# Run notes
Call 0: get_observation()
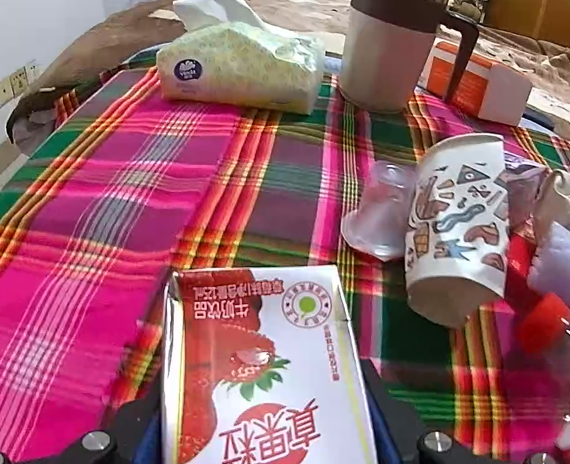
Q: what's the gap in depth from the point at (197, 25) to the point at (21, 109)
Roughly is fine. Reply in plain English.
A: 10 in farther.
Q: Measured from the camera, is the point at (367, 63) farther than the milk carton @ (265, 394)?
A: Yes.
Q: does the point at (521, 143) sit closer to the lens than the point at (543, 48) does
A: Yes.
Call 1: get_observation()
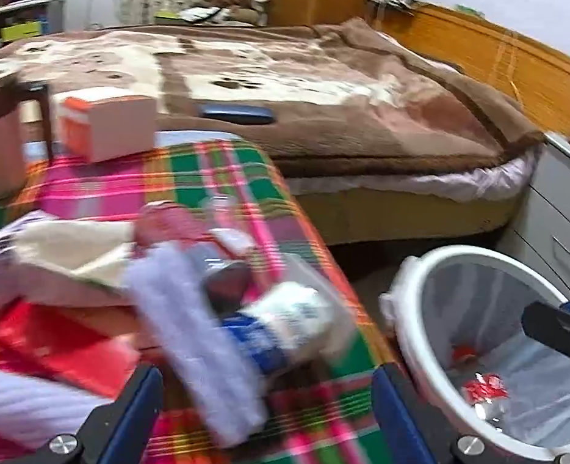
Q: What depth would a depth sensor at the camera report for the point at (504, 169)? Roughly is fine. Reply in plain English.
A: About 33 in from the camera.
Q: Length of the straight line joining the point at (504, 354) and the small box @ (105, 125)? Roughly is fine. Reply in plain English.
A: 21 in
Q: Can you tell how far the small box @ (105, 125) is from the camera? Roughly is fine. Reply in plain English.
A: Roughly 14 in from the viewpoint.
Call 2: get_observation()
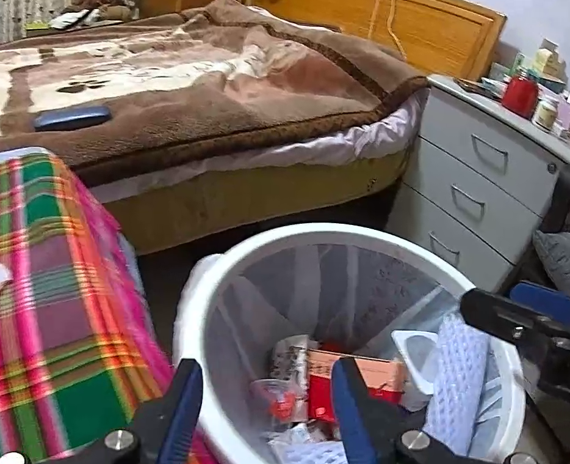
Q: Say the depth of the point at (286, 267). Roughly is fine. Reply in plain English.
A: Estimated at 12 in.
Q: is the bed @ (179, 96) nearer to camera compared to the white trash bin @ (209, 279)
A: No.
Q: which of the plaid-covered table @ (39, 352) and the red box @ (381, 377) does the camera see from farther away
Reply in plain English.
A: It's the red box.
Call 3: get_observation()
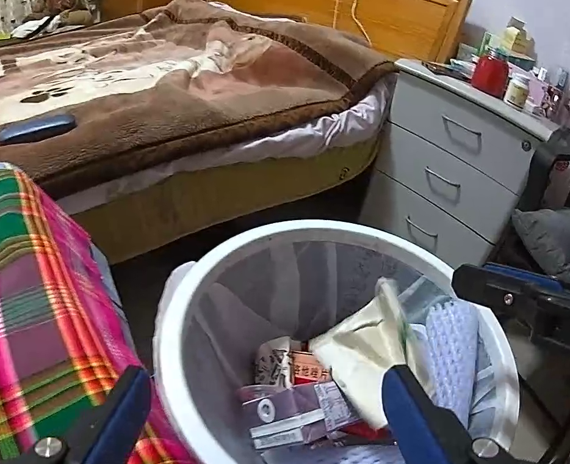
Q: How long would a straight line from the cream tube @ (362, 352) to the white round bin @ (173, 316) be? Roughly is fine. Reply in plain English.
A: I get 5 in.
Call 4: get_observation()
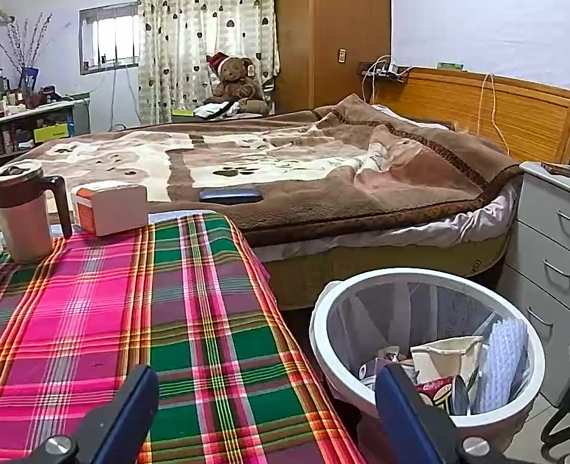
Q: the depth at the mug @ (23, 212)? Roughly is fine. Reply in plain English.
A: I'd say 16 in.
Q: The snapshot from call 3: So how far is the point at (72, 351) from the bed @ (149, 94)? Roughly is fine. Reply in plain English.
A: It's about 23 in.
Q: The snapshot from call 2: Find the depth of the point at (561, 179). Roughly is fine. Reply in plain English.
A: About 22 in.
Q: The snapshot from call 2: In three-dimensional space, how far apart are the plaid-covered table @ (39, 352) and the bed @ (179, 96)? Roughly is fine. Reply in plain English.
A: I'd say 24 in.
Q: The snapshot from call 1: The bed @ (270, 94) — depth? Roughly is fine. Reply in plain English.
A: It's 34 in away.
